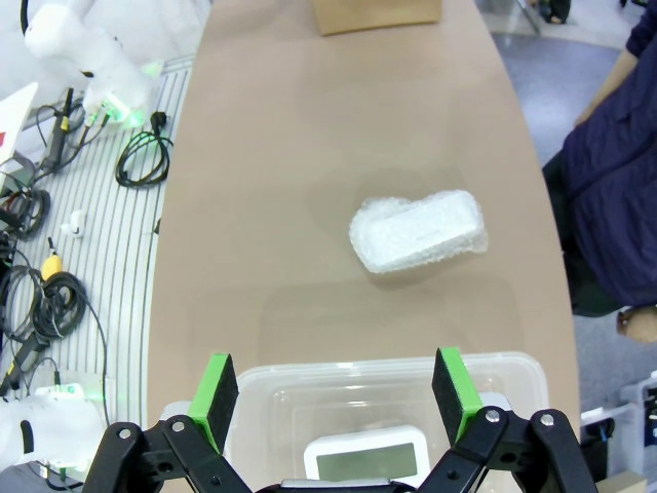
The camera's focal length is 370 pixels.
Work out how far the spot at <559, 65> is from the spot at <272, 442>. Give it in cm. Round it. Around 227 centimetres
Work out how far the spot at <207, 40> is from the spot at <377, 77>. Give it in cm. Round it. Around 39 centimetres
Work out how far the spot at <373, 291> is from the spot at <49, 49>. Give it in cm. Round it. Around 79 centimetres
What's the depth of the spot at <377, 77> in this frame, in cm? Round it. Around 59 centimetres
